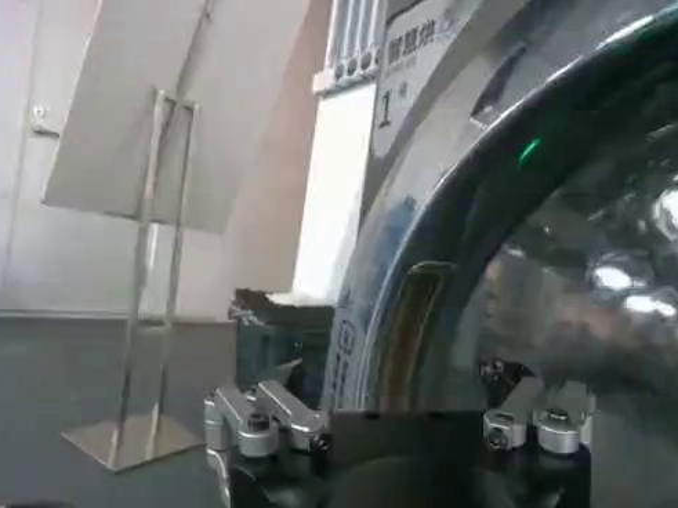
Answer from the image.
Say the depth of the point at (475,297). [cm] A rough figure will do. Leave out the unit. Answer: 34
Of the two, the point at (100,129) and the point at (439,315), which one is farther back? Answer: point at (100,129)
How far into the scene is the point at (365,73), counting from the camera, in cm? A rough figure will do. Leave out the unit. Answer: 181
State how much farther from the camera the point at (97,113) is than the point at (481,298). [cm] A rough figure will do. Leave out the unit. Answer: 85
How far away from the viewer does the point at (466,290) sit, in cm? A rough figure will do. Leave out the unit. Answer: 34
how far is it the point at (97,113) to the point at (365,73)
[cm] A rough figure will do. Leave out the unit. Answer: 101
